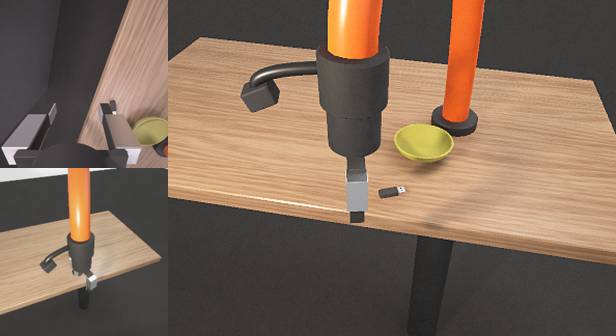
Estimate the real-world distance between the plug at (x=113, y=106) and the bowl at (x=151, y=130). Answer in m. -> 0.156
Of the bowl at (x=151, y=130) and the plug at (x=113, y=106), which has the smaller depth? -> plug
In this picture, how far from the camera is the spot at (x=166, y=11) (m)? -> 0.179
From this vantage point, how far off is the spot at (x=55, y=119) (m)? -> 1.228
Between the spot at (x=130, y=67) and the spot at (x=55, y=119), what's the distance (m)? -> 1.227
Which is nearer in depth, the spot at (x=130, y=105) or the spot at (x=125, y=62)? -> spot at (x=125, y=62)
